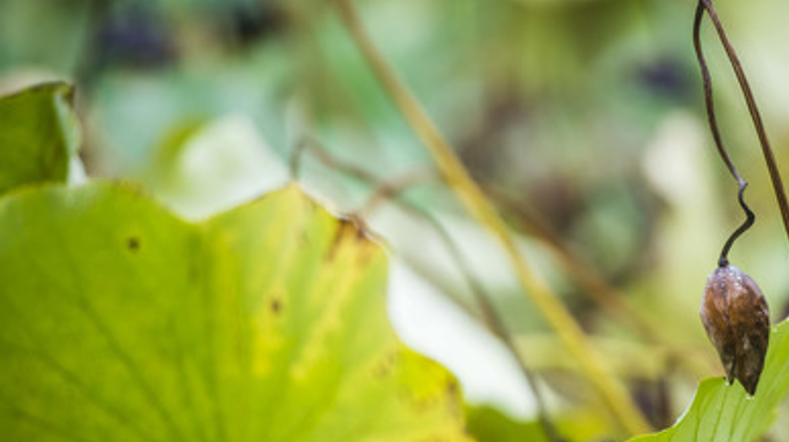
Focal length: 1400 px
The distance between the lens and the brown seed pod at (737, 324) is 23.9 inches.
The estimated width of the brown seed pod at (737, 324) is 1.1 inches.
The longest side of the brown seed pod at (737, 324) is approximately 2.3 inches.
